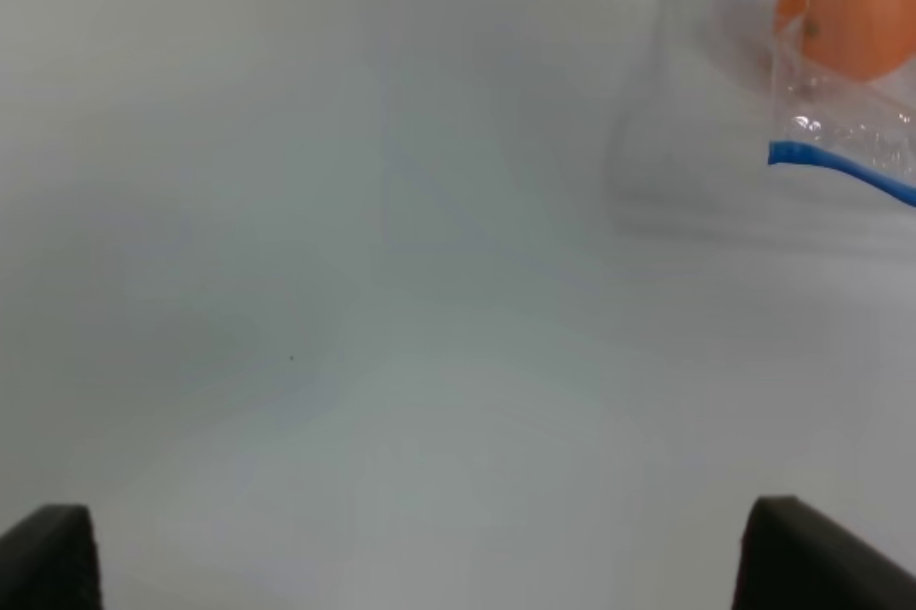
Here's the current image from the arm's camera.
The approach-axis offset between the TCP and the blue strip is 35.3 centimeters.
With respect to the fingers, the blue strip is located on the right.
